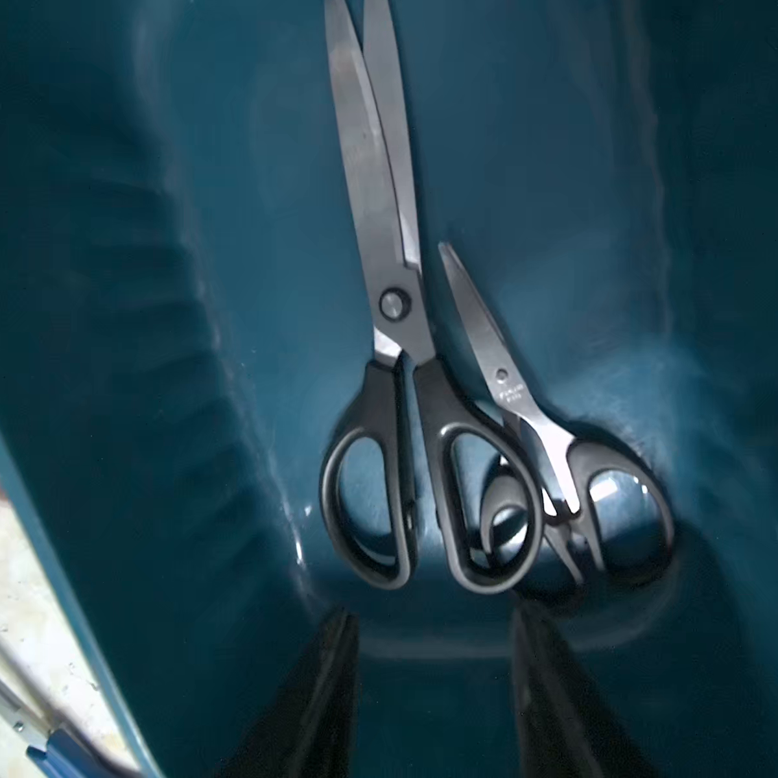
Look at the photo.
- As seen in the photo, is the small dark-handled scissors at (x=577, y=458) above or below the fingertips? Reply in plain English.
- In the photo, the small dark-handled scissors at (x=577, y=458) is above the fingertips.
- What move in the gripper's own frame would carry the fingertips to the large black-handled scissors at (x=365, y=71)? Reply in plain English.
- 0.5 inches left, 4.1 inches up and 3.0 inches forward from the fingertips.
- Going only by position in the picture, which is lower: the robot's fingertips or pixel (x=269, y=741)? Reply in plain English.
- Pixel (x=269, y=741) is lower in the picture.
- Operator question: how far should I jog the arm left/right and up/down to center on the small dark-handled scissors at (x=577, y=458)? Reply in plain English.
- Jog 2.0 inches right and 0.4 inches up.
